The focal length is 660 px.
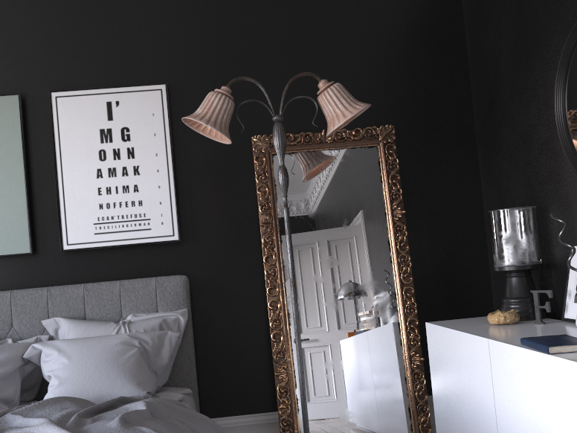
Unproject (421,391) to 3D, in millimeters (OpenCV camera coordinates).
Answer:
(862, 1139, 4296)

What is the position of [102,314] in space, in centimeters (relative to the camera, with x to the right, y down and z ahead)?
(-119, 62, 414)

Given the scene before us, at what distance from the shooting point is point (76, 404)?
3.21 m

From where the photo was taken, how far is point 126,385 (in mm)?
3520

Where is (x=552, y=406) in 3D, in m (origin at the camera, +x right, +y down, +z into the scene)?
(1.00, 0.72, 2.53)

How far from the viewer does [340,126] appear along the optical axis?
406 centimetres

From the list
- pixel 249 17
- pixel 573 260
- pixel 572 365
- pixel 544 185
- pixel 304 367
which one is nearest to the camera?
pixel 572 365

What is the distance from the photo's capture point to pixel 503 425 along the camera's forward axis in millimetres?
2981

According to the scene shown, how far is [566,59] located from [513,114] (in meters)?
0.72

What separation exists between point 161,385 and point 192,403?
23cm

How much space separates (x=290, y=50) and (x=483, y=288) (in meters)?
2.11

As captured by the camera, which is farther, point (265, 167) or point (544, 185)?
point (265, 167)

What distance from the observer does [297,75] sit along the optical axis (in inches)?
153

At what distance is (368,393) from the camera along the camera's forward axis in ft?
14.1

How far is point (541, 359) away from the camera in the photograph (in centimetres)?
259

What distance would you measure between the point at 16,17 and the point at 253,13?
1.60 metres

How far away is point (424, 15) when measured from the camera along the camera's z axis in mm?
4712

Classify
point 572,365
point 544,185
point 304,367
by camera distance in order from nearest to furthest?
point 572,365 → point 544,185 → point 304,367

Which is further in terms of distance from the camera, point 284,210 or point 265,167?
point 265,167

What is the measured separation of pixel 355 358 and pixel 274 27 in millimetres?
2316

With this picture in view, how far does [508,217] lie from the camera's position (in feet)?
12.2

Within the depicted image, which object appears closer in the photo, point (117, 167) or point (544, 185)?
point (544, 185)

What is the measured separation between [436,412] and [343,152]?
70.4 inches
